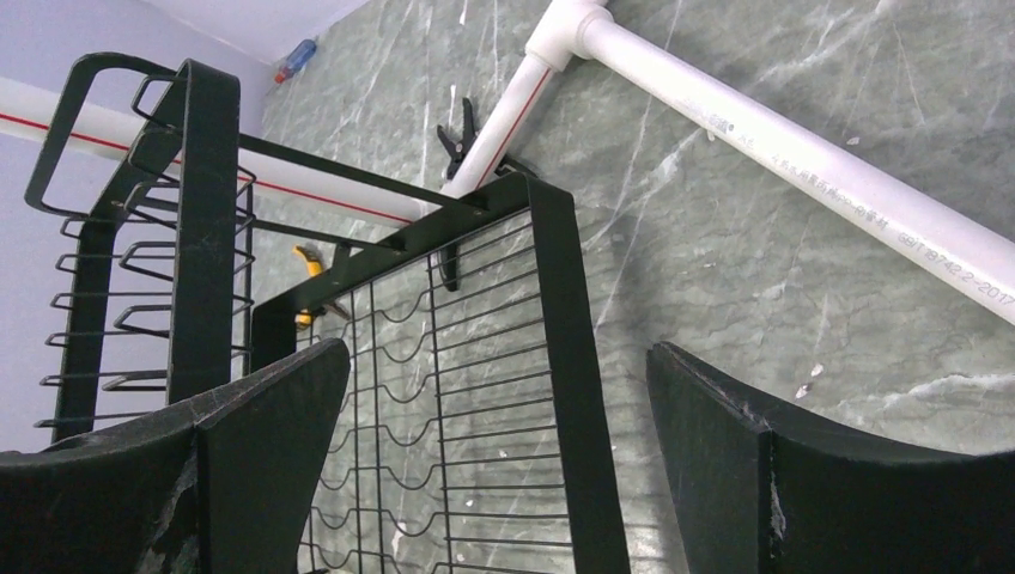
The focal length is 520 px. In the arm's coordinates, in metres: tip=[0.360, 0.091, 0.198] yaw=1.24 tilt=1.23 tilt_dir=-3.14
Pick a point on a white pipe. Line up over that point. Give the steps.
White pipe: pixel (107, 128)
Going straight down, the gripper lands at: (744, 375)
Offset right in the image ≈ -0.204 m
Offset up in the image ≈ 0.119 m
Image right, in the arm's axes = (cos(yaw), sin(yaw)) = (cos(1.24), sin(1.24)) = (0.325, 0.946)
Image up, in the arm's axes = (-sin(yaw), cos(yaw)) = (-0.946, 0.325)
Move = offset right * image right + offset up * image up = -0.204 * (0.325, 0.946) + 0.119 * (-0.946, 0.325) = (-0.179, -0.154) m
New position = tip + move = (0.360, 0.091) + (-0.179, -0.154) = (0.181, -0.063) m
Distance to move = sqrt((-0.179)^2 + (-0.154)^2) = 0.236 m
Lined up already (within 0.02 m)? 0.236 >= 0.02, so no
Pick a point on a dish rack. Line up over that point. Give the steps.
Dish rack: pixel (467, 484)
Going straight down, the gripper lands at: (744, 375)
Offset right in the image ≈ -0.222 m
Offset up in the image ≈ -0.077 m
Image right, in the arm's axes = (cos(yaw), sin(yaw)) = (cos(1.24), sin(1.24)) = (0.325, 0.946)
Image up, in the arm's axes = (-sin(yaw), cos(yaw)) = (-0.946, 0.325)
Move = offset right * image right + offset up * image up = -0.222 * (0.325, 0.946) + (-0.077) * (-0.946, 0.325) = (0.001, -0.235) m
New position = tip + move = (0.360, 0.091) + (0.001, -0.235) = (0.361, -0.144) m
Distance to move = sqrt(0.001^2 + (-0.235)^2) = 0.235 m
Lined up already (within 0.02 m)? 0.235 >= 0.02, so no
